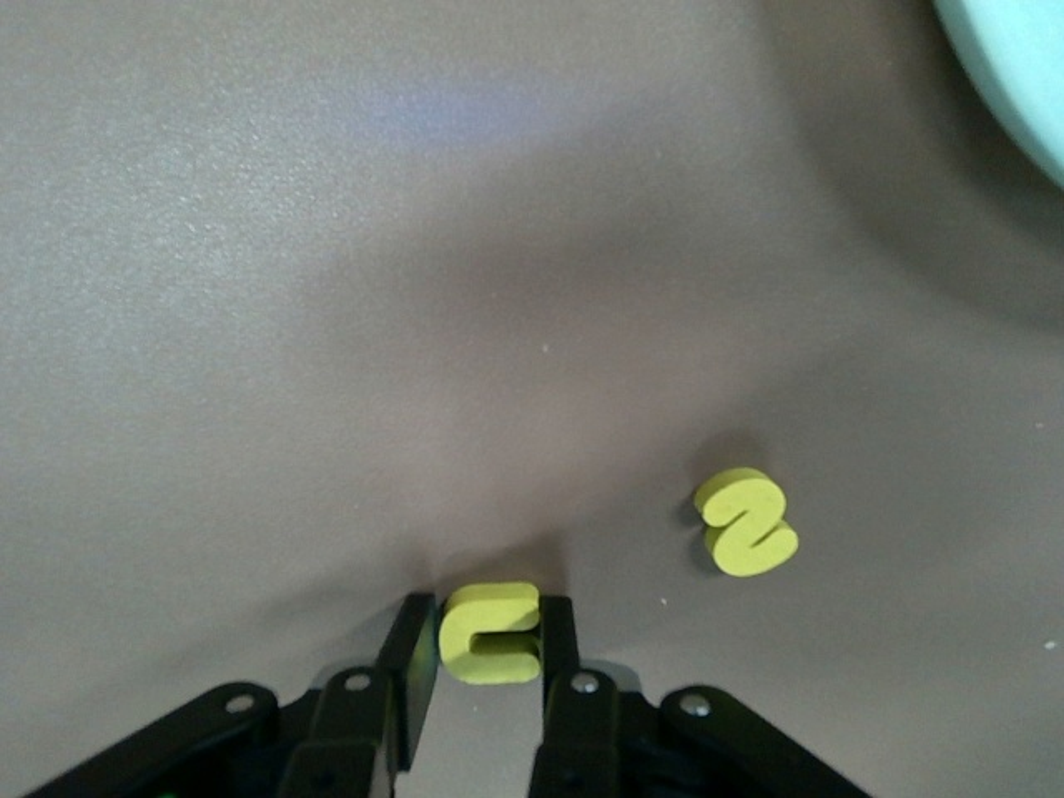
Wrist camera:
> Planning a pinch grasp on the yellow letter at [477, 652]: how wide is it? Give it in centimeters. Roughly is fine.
2 cm
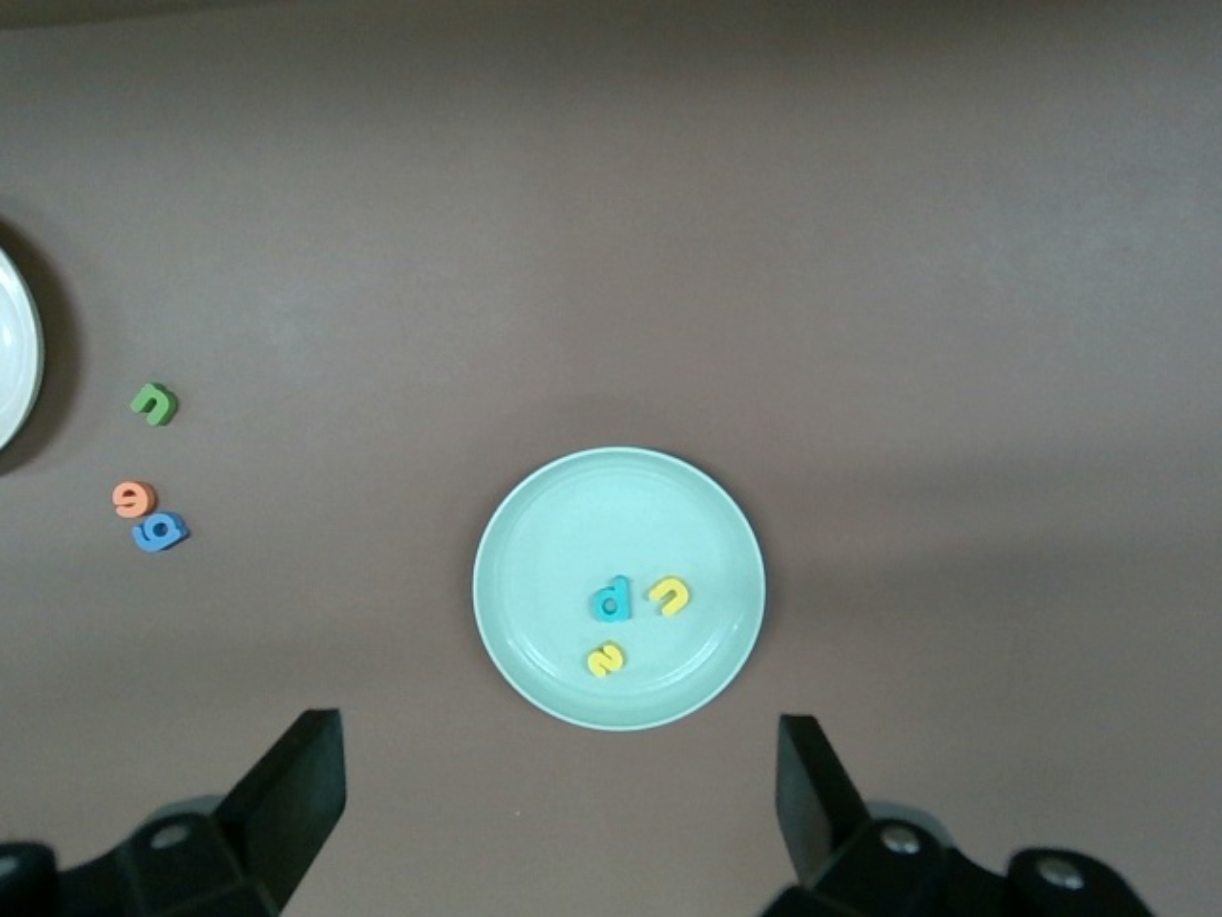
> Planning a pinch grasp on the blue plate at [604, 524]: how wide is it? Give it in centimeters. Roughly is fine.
20 cm
